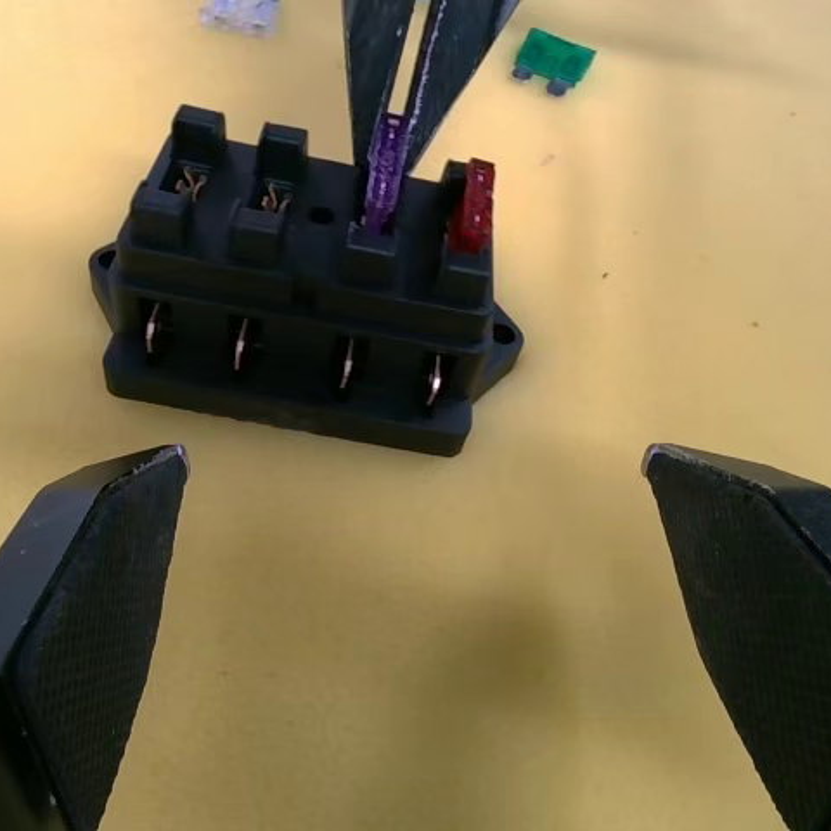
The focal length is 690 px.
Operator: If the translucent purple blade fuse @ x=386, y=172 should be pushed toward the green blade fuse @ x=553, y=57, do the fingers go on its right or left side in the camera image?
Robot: Left
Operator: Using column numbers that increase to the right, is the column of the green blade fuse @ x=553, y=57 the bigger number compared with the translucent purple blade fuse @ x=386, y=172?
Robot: Yes
